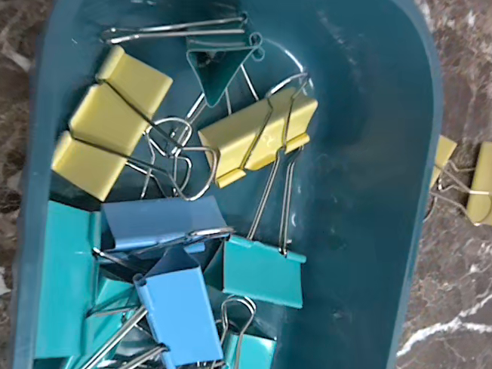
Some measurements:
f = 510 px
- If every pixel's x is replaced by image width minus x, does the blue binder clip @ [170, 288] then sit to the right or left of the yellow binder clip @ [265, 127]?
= right
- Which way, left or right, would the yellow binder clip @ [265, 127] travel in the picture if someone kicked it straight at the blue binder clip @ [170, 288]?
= left
